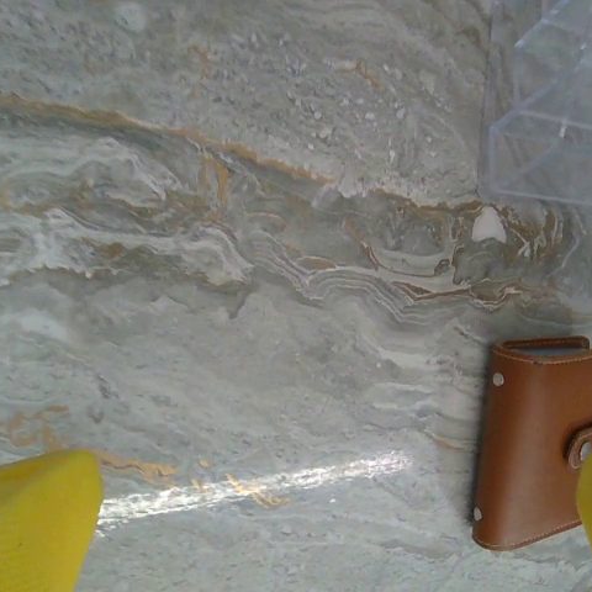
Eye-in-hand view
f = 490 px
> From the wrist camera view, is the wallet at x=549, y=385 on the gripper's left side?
No
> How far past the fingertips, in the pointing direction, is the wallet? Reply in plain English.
Close to 4.8 inches.
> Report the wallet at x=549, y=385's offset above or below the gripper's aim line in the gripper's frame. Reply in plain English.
The gripper should go 2.6 inches down.
